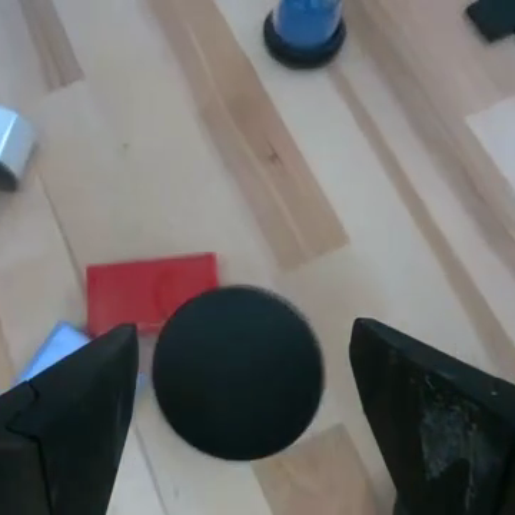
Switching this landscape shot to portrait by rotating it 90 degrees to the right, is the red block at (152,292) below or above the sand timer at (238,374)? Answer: Above
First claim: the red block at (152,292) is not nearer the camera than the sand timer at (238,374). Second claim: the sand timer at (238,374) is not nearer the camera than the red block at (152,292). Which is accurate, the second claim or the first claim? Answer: The first claim
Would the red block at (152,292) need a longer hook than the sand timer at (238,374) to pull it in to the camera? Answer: Yes
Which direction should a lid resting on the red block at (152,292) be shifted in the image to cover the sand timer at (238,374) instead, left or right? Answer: Right
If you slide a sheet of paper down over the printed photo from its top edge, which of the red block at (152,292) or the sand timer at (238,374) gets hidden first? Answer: The red block
